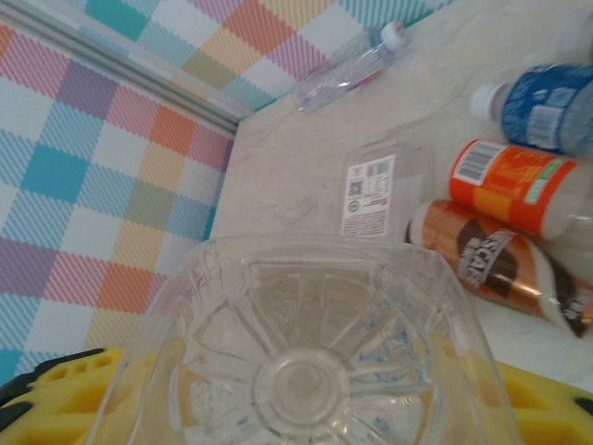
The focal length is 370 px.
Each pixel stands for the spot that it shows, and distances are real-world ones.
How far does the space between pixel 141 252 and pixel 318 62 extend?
496 millimetres

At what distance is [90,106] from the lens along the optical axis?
2.277 ft

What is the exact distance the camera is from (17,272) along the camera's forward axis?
60.5 centimetres

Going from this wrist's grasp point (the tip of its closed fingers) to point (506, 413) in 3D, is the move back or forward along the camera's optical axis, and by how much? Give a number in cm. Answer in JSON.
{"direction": "back", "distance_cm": 3.5}

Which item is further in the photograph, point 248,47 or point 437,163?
point 248,47

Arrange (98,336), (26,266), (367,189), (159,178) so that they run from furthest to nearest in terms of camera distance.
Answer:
(159,178), (98,336), (26,266), (367,189)

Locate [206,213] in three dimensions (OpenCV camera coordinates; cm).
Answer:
(-19.6, -2.3, 83.0)

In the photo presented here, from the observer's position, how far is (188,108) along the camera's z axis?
2.632 ft

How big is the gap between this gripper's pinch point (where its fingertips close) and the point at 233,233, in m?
0.600

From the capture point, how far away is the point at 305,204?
53.5 cm

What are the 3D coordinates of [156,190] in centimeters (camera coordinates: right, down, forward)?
(-28.5, -7.0, 76.2)

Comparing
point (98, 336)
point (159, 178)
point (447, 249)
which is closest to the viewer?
point (447, 249)

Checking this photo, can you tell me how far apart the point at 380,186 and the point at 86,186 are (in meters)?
0.573

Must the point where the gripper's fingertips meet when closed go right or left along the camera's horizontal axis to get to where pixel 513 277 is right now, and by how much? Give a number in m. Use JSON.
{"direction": "right", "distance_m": 0.148}

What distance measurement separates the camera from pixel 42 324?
621 millimetres

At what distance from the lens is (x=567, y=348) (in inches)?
9.84

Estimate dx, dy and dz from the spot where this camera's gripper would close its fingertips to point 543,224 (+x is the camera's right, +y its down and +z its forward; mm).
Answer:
(168, -34, 150)

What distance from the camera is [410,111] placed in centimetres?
42.9

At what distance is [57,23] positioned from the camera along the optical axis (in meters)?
0.644

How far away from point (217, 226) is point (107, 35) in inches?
15.96

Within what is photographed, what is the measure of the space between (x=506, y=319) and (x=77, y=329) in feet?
2.230

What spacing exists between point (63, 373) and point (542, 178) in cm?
32.1

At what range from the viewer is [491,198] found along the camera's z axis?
0.266 meters

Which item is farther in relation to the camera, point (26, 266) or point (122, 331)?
point (122, 331)

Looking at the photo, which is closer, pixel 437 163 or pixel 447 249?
pixel 447 249

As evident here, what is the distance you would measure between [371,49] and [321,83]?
0.316 feet

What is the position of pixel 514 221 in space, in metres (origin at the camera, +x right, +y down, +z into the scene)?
(0.159, -0.002, 0.258)
